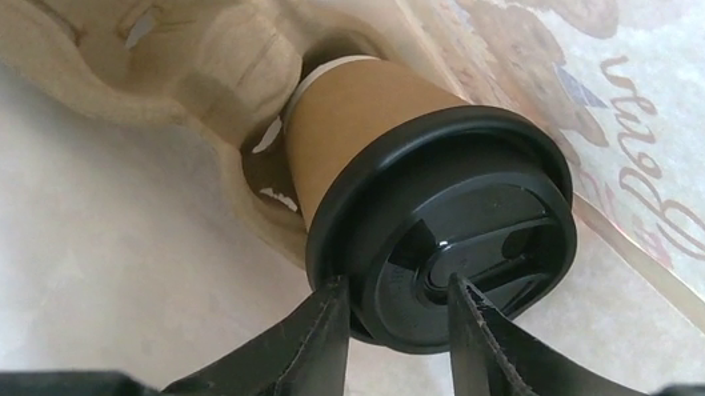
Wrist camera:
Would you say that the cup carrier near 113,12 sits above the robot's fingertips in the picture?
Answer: Yes.
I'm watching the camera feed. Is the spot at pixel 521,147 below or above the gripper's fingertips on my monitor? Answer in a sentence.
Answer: The spot at pixel 521,147 appears above the gripper's fingertips in the photo.
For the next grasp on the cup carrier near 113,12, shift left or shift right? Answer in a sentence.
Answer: To center on the cup carrier near 113,12, the arm must translate left.
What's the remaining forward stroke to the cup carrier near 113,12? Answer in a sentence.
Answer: The forward distance from the fingertips along the tool axis to the cup carrier near 113,12 is 11.3 centimeters.
